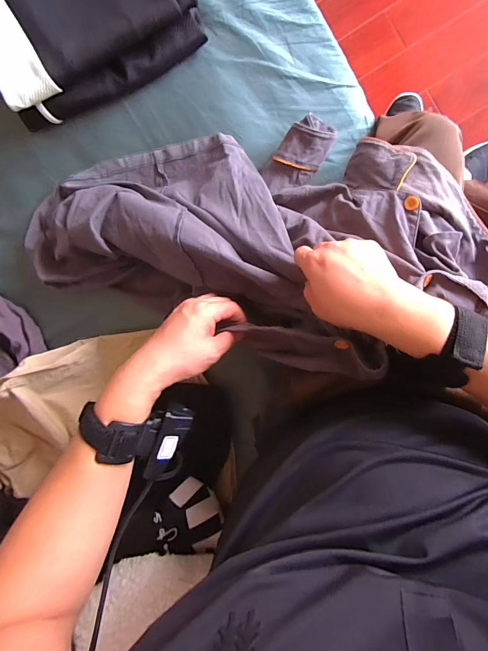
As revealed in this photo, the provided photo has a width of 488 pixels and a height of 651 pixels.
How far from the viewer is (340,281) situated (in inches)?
11.01

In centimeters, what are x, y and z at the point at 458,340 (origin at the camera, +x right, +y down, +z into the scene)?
(16.5, 0.9, 23.2)

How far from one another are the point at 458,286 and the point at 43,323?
599 millimetres

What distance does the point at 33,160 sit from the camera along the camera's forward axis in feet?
1.698

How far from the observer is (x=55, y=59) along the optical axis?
1.358ft

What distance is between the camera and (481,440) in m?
0.274

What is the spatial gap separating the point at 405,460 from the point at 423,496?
0.026 m

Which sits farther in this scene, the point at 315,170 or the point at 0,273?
the point at 0,273

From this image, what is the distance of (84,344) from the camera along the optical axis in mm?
555

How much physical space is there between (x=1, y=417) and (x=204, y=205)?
1.407ft

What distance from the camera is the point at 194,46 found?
0.416 metres

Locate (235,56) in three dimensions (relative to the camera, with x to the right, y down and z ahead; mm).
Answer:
(-10, -392, 428)

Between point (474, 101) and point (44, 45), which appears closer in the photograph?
point (44, 45)

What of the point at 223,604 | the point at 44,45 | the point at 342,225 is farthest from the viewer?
the point at 44,45

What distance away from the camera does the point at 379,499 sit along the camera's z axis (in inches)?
9.45

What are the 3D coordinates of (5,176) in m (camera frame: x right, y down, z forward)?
(-0.351, -0.235, 0.532)

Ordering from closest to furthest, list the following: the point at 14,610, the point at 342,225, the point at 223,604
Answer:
the point at 223,604, the point at 14,610, the point at 342,225

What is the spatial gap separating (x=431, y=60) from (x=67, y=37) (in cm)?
85.6

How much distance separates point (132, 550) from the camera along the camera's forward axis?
18.90 inches

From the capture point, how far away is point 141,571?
0.448 m

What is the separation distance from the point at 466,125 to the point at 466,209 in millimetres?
638

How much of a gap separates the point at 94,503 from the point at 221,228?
296mm

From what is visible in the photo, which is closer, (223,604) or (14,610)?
(223,604)
